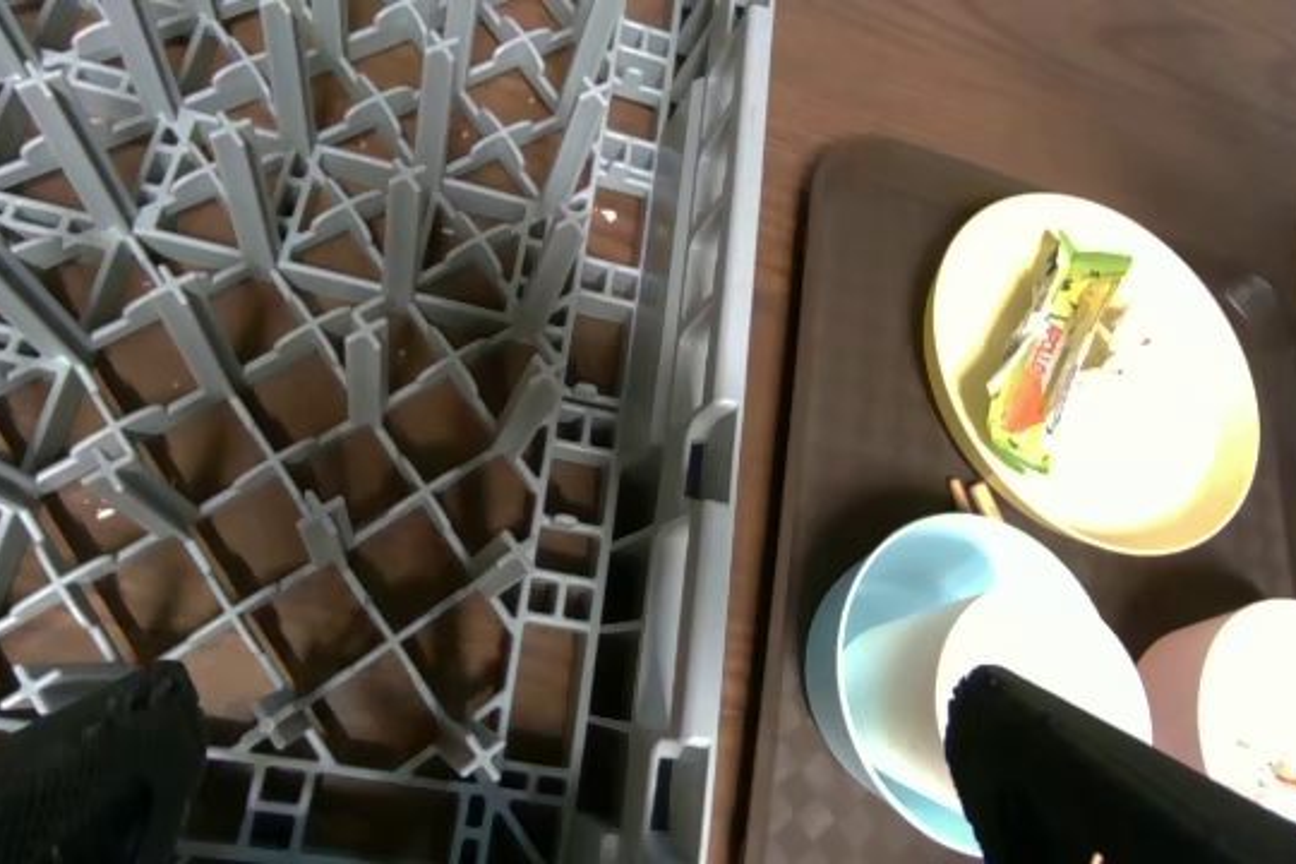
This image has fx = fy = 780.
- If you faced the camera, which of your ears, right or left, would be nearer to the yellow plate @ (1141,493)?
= left
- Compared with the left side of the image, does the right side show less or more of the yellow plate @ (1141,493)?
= more
